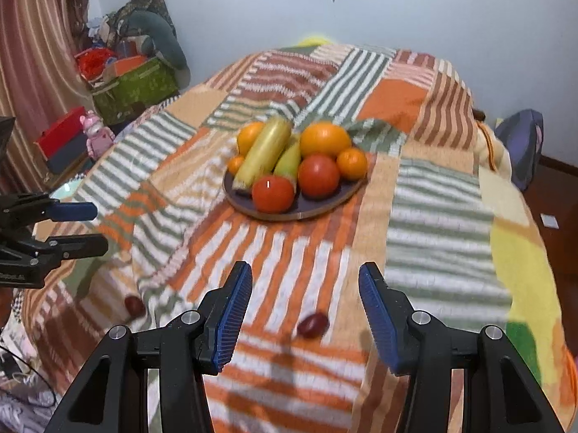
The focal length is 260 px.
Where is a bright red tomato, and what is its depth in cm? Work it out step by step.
Position in the image: (273, 194)
Endpoints: (251, 194), (294, 194)
Size in pixels = 294 - 251 = 43 px
Actual size ≈ 4.8 cm
Distance = focal length · actual size / size in pixels = 260 · 4.8 / 43 = 29.0 cm
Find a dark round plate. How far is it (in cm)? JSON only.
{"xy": [302, 207], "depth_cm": 29.4}
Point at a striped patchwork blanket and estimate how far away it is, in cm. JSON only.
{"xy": [450, 233], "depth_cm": 25.0}
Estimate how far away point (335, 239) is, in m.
0.260
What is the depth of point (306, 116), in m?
0.476
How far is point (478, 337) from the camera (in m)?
0.062
